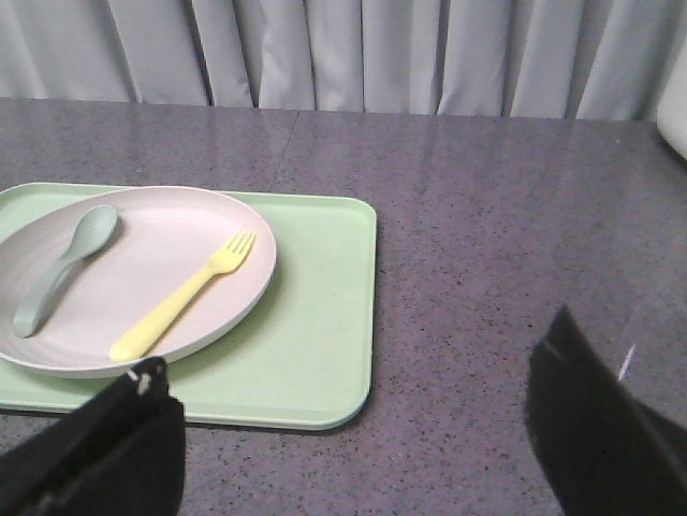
Looking at the point at <44, 134> and the point at <583, 325>, what sits nearer the lens is the point at <583, 325>.
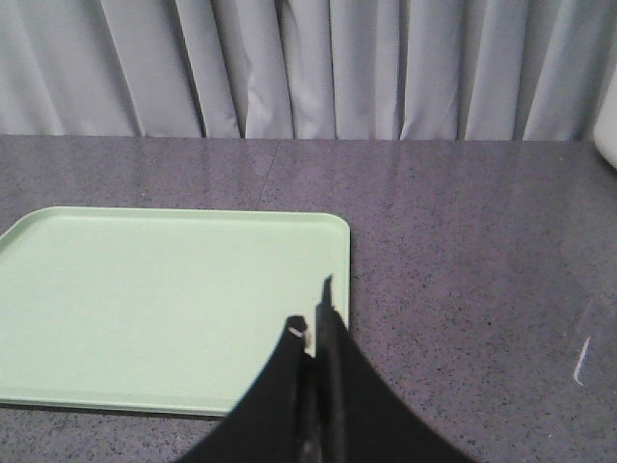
Looking at the point at <147, 158> and the point at <335, 198>, what sits nearer the lens is the point at <335, 198>.
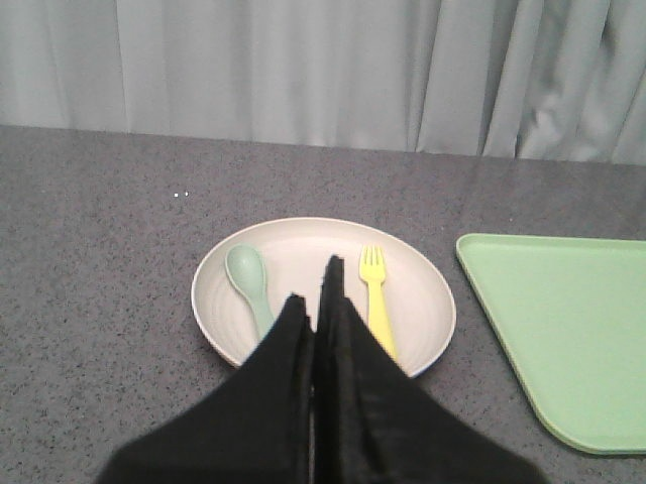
Looking at the point at <55, 455> and the point at <85, 247>, what sits nearer the lens is the point at <55, 455>.
